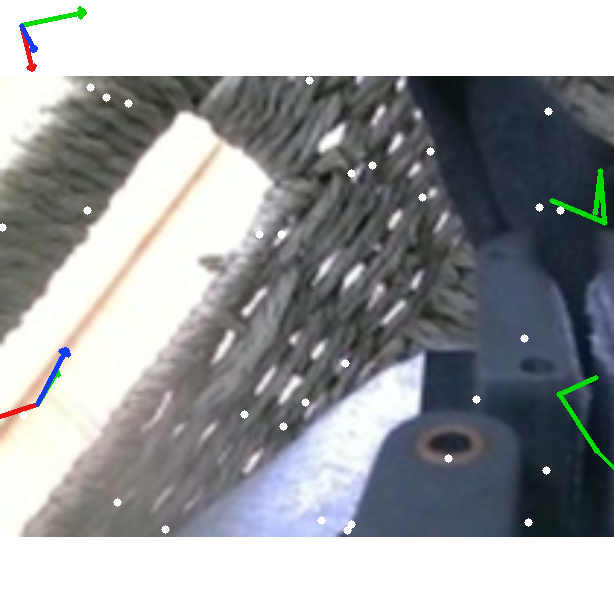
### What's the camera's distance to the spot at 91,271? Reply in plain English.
The camera is separated from the spot at 91,271 by 274 mm.

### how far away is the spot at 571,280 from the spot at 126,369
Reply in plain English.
The spot at 126,369 and the spot at 571,280 are 191 mm apart.

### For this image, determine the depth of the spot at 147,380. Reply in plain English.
The spot at 147,380 is at a depth of 167 mm.

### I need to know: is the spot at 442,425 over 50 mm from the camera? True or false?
True

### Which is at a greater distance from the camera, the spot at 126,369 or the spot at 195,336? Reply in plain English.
Given the spot at 126,369 and the spot at 195,336, the farther one from the lens is the spot at 126,369.

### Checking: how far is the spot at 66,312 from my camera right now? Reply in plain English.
The range from the camera to the spot at 66,312 is 275 mm.

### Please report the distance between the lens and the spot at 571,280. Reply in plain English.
From the lens, the spot at 571,280 is about 97 mm away.

